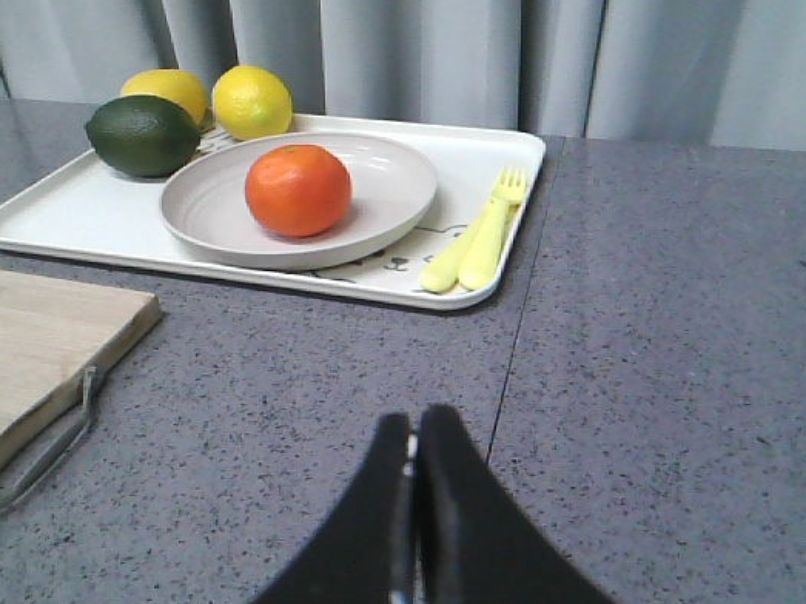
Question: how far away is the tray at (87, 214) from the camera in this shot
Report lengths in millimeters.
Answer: About 578 millimeters.

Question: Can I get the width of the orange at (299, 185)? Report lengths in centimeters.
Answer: About 7.0 centimeters.

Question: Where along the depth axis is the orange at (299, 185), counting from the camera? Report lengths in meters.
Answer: About 0.495 meters.

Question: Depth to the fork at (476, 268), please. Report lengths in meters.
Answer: About 0.475 meters.

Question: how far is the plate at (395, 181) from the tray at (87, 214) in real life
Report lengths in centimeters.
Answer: About 23.6 centimeters.

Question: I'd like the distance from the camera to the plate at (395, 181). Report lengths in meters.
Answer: About 0.607 meters.

